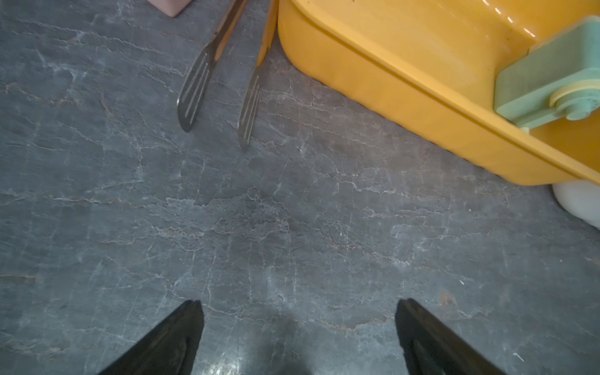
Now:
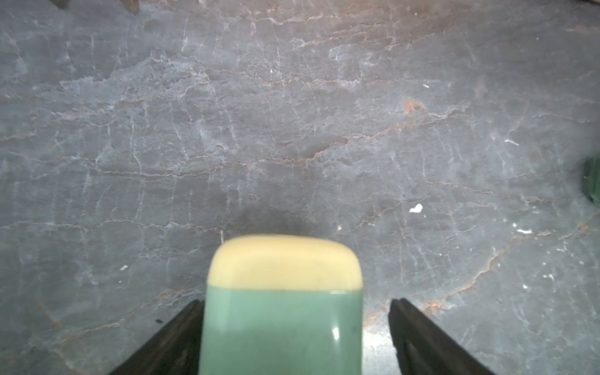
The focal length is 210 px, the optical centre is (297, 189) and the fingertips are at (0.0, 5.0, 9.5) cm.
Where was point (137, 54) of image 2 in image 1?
[237, 188]
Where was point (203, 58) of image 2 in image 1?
[289, 207]
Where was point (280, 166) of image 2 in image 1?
[325, 330]
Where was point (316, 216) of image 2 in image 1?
out of view
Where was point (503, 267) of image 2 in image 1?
out of view
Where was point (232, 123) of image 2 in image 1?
[296, 276]
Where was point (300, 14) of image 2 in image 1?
[378, 185]
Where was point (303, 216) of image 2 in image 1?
out of view
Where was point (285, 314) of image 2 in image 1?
out of view
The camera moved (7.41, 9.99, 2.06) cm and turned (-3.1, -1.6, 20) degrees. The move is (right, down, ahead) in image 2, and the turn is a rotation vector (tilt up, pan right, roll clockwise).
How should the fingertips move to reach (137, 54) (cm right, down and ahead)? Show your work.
Same point in image 1: (237, 188)
Lens distortion: small
Corrected for the turn = (237, 188) rotated by (3.1, 1.6, -20) degrees = (245, 196)
Disparity in y = 196 - 54 = 142 px
Pixels from centre = 196 - 189 = 7 px
Depth = (focal length * move down - pixels from centre * move ahead) / disparity = (210 * 9.99 - 7 * 2.06) / 142 = (2097.9 - 14.42) / 142 = 2083.48 / 142 = 14.7 cm
Right of the camera ~ -11.3 cm
Down from the camera ~ -8.9 cm
From the fingertips = (right, down, depth) - fingertips = (-11.3, -8.9, 14.7) - (0.0, 5.0, 9.5) = (-11.3, -13.9, 5.2) cm
Between the fingers? no
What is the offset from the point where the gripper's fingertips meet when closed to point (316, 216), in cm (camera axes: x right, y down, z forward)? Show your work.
Same point in image 1: out of view, so can't triangulate
Depth ~ 15.2 cm
Right of the camera ~ 1.3 cm
Down from the camera ~ 1.8 cm
From the fingertips = (right, down, depth) - fingertips = (1.3, 1.8, 15.2) - (0.0, 5.0, 9.5) = (1.3, -3.2, 5.7) cm
Between the fingers? no
